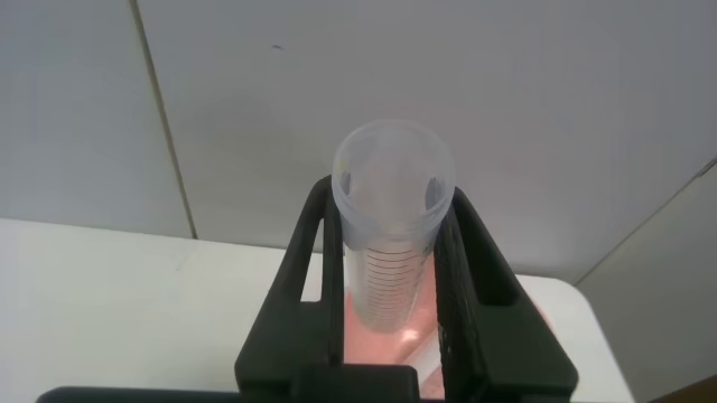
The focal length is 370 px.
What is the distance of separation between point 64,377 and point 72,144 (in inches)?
6.42

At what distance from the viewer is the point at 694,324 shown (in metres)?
0.45

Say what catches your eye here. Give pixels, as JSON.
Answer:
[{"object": "emptied clear test tube", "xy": [391, 242]}]

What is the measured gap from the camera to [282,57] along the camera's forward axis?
0.21 metres

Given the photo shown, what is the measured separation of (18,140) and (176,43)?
15.6 cm

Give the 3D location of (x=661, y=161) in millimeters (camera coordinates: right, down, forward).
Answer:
(225, -32, 265)

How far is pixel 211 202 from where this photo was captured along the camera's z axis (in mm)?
303

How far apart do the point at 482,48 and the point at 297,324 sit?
0.20 meters

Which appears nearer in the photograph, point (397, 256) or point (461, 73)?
point (397, 256)

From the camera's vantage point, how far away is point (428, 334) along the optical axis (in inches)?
10.98

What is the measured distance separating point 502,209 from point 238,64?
23.1 cm

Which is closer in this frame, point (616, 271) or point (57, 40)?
point (57, 40)

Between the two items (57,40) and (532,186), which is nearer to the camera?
(57,40)

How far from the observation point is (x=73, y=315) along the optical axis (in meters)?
0.28

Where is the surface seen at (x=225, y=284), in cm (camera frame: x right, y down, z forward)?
(-11.2, 6.8, 31.1)

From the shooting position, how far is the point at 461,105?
0.23 m

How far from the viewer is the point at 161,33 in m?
0.20

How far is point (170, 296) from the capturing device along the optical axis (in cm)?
29.7
